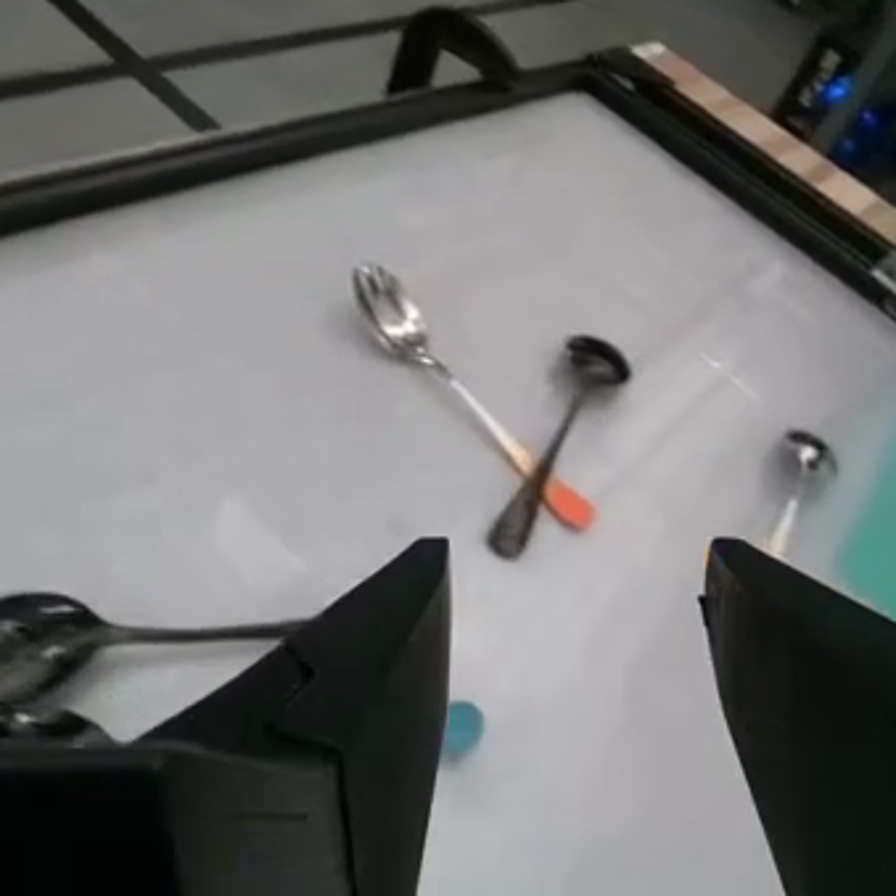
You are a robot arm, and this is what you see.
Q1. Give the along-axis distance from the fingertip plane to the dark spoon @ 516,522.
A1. 9.7 in

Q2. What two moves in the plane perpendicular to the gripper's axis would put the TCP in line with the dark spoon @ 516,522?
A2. 0.2 in to the left / 4.4 in down

